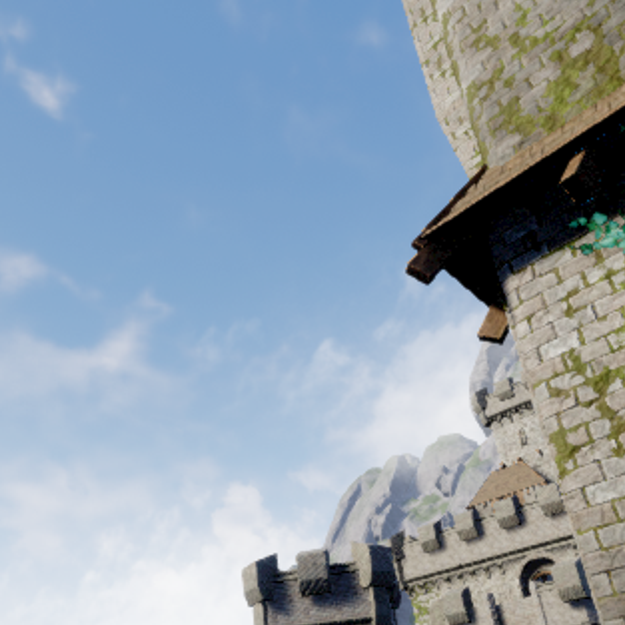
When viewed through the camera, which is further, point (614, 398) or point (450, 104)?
point (450, 104)

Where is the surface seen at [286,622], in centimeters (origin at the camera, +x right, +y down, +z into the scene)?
(-113, 1396, 2658)

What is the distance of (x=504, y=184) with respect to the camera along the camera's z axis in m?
7.00

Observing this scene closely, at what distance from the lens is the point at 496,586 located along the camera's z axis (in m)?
41.0

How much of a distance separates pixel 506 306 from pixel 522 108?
224cm

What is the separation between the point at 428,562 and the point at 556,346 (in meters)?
42.4

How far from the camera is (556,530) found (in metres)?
40.0

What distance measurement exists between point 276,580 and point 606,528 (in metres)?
25.1

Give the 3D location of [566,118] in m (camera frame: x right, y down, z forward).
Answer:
(2.65, -1.93, 7.64)

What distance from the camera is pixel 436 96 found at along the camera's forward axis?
10.9 m

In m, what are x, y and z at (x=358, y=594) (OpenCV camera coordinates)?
(2.07, 12.61, 26.82)

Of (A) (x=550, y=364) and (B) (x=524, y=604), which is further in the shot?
(B) (x=524, y=604)

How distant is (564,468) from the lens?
586 centimetres

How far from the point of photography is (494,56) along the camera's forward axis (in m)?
8.81

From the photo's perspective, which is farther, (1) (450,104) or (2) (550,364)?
(1) (450,104)

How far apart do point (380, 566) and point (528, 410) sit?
3559 centimetres

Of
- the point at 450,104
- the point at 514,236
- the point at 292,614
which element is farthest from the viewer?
the point at 292,614

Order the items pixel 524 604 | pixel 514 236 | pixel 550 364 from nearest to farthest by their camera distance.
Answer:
1. pixel 550 364
2. pixel 514 236
3. pixel 524 604

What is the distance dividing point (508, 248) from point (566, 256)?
67 centimetres

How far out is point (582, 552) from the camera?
19.5 feet

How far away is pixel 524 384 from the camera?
194ft

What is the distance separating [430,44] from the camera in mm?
11585

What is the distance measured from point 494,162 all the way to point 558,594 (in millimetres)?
32945
